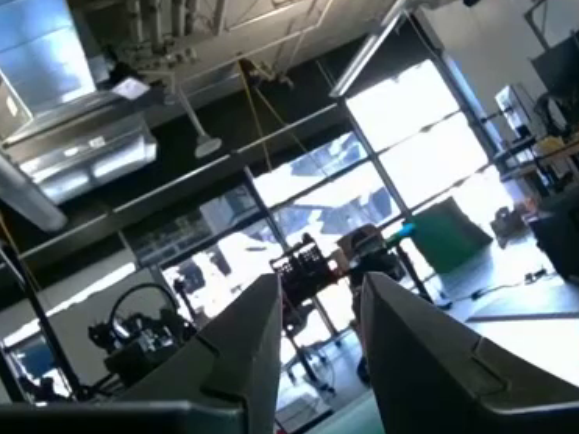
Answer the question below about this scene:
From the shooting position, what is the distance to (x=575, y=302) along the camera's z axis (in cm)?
296.4

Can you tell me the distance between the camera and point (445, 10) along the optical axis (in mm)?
4421

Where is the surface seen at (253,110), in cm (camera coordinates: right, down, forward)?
(-32.5, -96.0, 456.5)

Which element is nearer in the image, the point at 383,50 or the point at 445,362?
the point at 445,362

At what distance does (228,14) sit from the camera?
3402 millimetres

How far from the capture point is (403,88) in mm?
4597

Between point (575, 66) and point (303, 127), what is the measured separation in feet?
7.060

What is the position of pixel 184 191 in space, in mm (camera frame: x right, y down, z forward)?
(-916, -227, 4439)

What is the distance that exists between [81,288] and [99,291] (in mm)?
142

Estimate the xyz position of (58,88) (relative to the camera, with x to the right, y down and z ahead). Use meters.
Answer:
(-1.256, -0.701, 2.739)

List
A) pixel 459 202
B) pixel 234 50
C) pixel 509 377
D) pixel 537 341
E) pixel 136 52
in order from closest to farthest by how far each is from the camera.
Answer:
pixel 509 377 → pixel 537 341 → pixel 136 52 → pixel 234 50 → pixel 459 202

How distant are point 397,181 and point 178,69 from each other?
2.107 metres

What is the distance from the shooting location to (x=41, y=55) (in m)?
2.403

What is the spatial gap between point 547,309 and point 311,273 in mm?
1801

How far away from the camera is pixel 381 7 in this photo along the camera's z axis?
4239 millimetres

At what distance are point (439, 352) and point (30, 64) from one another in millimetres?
2787

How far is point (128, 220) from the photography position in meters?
4.361

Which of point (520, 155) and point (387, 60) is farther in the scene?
point (387, 60)

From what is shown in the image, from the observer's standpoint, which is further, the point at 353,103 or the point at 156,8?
the point at 353,103

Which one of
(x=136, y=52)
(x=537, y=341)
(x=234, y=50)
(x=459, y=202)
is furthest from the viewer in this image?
(x=459, y=202)

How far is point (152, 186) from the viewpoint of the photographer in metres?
4.414

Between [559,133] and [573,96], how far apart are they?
256 millimetres

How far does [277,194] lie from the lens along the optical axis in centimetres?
450.8
